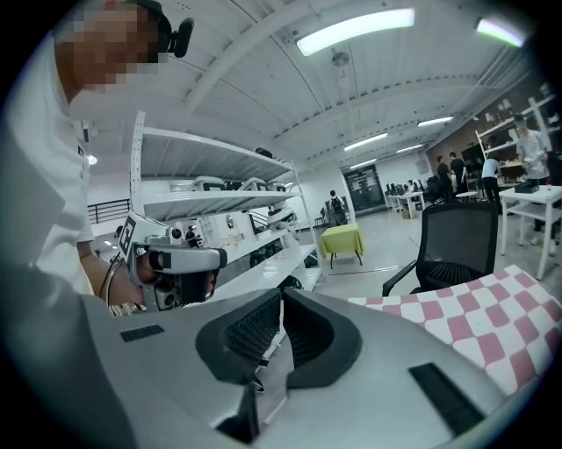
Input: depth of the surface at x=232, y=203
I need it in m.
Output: 1.281
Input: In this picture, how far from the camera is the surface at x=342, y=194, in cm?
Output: 479.4
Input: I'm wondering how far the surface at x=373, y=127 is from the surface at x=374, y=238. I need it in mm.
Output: 3087
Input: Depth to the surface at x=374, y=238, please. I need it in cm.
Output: 296.8
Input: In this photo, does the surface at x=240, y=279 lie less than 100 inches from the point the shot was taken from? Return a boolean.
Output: true
